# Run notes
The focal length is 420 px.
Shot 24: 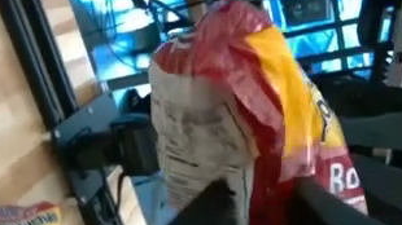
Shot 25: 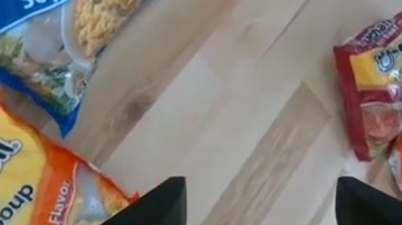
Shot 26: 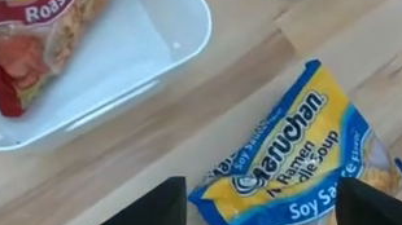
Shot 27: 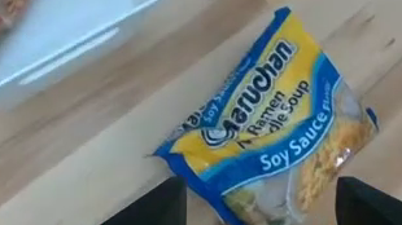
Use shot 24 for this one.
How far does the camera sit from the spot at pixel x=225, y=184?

The depth is 0.101 metres.

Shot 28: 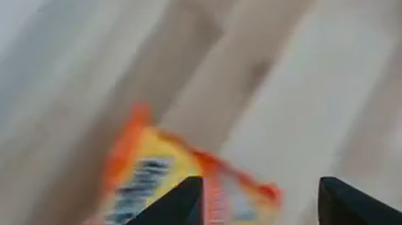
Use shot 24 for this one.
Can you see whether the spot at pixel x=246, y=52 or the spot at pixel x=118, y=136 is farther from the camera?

I'd go with the spot at pixel x=118, y=136.

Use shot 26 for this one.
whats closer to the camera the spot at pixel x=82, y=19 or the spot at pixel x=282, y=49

I'd say the spot at pixel x=82, y=19.

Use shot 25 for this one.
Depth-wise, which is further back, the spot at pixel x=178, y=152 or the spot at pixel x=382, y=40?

The spot at pixel x=382, y=40 is farther.

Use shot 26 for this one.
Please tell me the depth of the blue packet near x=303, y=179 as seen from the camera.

I'd say 0.261 metres.

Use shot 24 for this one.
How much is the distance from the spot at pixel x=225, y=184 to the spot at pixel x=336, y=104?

Estimated: 0.113 metres.

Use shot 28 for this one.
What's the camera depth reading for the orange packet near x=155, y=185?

I'd estimate 0.205 metres.

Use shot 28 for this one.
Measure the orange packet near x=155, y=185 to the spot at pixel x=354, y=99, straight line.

My estimate is 0.196 metres.

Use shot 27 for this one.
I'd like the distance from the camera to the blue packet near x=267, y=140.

Maybe 0.262 metres.

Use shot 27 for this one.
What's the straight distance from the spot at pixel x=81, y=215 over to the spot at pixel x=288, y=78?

It's about 0.159 metres.

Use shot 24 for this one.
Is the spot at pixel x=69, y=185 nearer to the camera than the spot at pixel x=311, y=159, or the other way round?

The spot at pixel x=311, y=159 is closer to the camera.

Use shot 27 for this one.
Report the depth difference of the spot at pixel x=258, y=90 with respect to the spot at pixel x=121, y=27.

By about 0.039 metres.

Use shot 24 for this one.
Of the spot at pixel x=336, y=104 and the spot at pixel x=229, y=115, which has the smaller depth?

I'd say the spot at pixel x=229, y=115.

